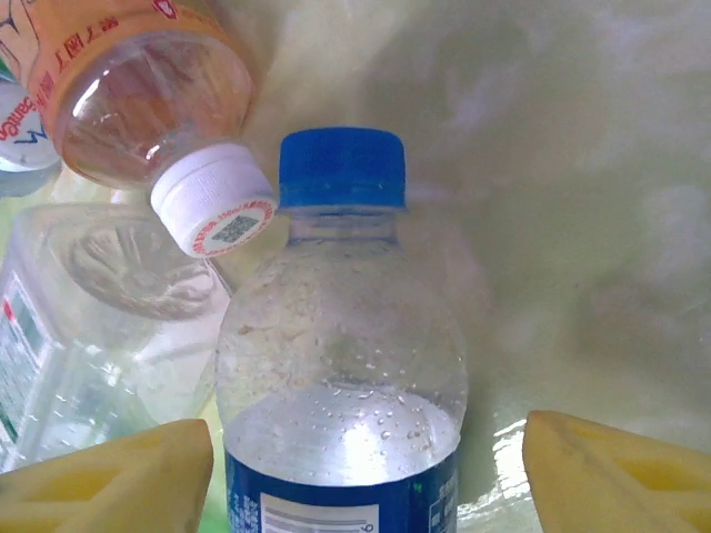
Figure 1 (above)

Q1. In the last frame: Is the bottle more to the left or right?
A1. Left

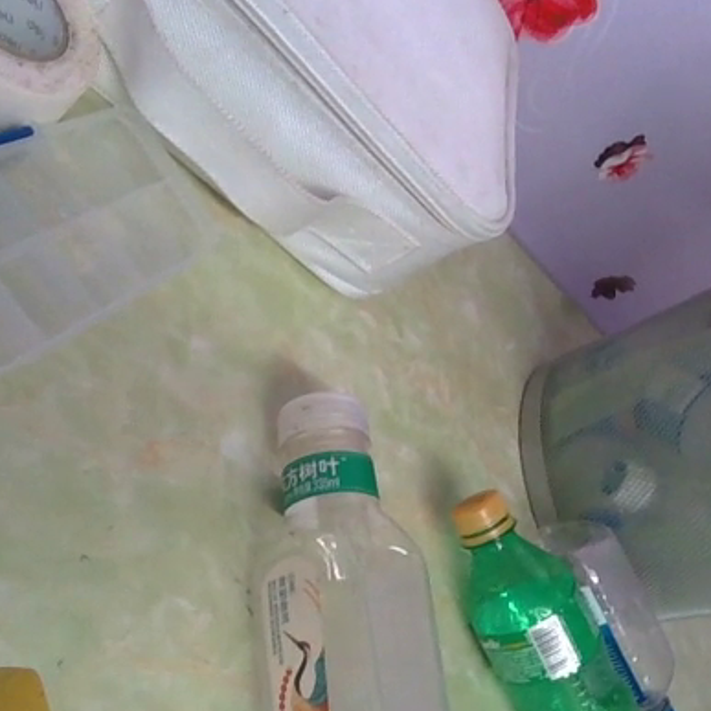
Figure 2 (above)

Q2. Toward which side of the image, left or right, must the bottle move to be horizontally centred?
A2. Left

